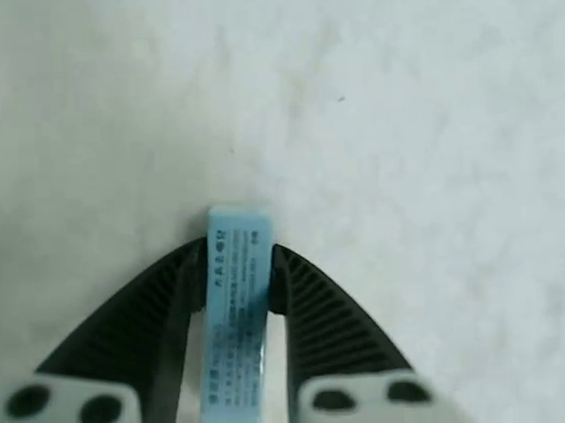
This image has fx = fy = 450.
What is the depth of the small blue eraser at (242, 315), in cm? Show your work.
Actual size ≈ 1.6 cm
Opposite edges: (206, 314), (266, 317)
Size in the image = √((266 − 206)² + (317 − 314)²) = 60 px
Distance = focal length × actual size / size in the image = 450 × 1.6 / 60 = 12.0 cm
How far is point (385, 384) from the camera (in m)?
0.078
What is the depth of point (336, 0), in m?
0.123
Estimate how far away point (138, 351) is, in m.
0.088
